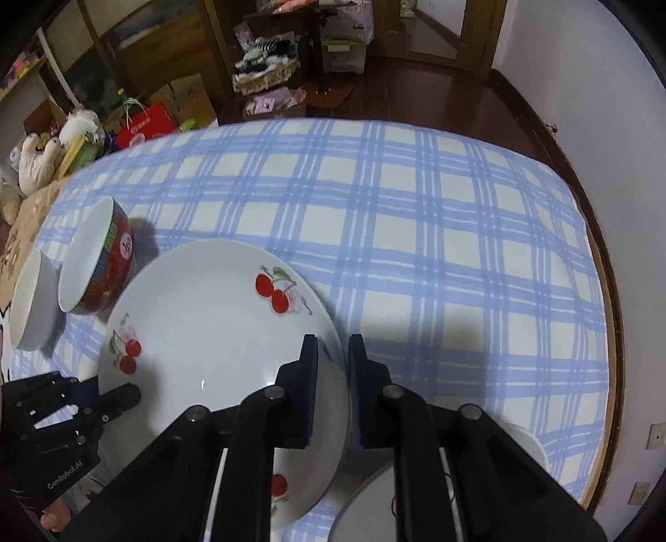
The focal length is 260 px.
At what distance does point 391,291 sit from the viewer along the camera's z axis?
0.154m

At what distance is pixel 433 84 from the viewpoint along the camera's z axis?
105.4 cm

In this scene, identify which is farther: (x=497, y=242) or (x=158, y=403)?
(x=497, y=242)

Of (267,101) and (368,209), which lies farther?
(267,101)

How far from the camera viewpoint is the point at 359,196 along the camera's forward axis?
0.184m

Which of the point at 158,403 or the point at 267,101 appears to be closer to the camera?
the point at 158,403

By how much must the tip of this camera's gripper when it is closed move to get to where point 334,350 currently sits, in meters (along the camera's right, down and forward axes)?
(0.000, 0.000, -0.007)

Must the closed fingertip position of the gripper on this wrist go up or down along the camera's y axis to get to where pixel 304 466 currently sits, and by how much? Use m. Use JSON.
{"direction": "down", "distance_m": 0.058}

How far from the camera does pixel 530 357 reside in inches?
5.14

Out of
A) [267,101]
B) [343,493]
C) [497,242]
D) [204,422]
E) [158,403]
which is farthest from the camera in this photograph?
[267,101]

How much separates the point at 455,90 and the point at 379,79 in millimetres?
437

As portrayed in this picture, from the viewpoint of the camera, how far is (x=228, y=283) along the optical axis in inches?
6.06

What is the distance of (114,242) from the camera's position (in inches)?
5.56

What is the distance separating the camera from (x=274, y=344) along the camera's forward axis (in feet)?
0.472

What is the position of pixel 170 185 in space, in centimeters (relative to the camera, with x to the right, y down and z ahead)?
(-16.6, -9.3, 21.2)

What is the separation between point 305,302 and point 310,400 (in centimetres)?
6.5

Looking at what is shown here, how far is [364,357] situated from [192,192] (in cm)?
20.7

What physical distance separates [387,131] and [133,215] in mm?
273

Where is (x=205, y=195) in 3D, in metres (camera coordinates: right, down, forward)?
(-0.112, -0.071, 0.199)

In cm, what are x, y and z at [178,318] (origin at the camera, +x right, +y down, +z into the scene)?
(-10.8, 2.9, 15.5)

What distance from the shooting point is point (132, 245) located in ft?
0.546

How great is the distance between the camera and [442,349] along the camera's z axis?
5.41 inches

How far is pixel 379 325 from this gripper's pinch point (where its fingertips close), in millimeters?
32

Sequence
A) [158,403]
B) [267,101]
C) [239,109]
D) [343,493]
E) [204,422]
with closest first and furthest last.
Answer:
[204,422] < [343,493] < [158,403] < [267,101] < [239,109]

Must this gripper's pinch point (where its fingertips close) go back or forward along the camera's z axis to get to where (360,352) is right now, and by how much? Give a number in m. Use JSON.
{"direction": "back", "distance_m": 0.023}

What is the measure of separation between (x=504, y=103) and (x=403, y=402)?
5.840 feet
